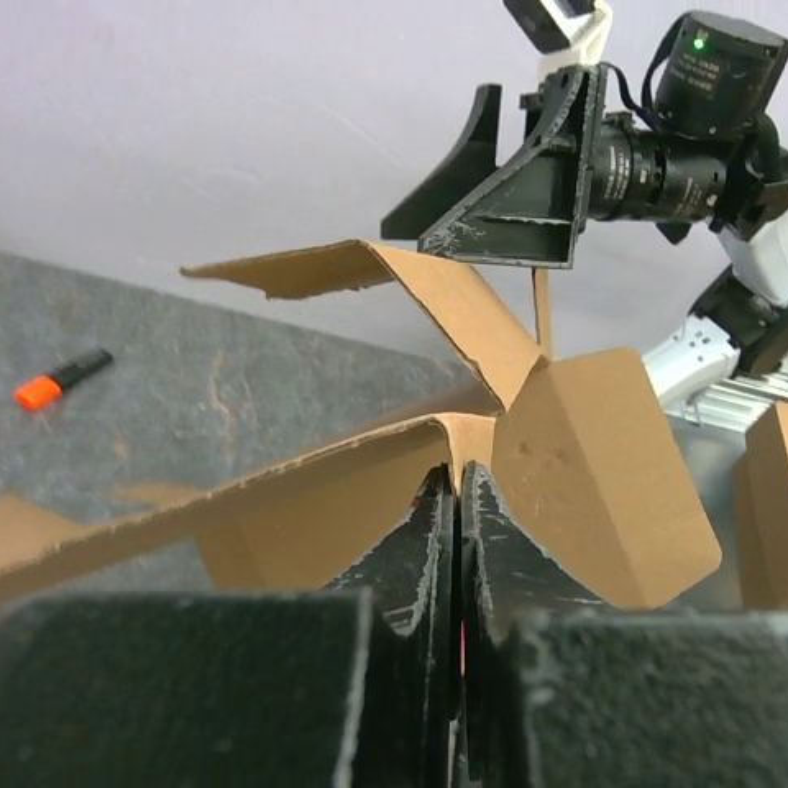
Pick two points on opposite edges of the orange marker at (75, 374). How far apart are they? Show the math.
Physical span ≈ 10.5 cm
Edge pixels: (18, 403), (112, 356)
Span in pixels = √((112 − 18)² + (403 − 356)²) = 105 px
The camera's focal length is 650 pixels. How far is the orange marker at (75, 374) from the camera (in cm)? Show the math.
Depth = focal length × physical span / span in pixels = 650 × 10.5 / 105 = 65.0 cm
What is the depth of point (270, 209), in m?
0.801
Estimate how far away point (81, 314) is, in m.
0.766
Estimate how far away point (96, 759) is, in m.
0.029
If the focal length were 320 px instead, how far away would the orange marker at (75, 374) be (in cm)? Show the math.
Depth = focal length × physical span / span in pixels = 320 × 10.5 / 105 = 32.0 cm
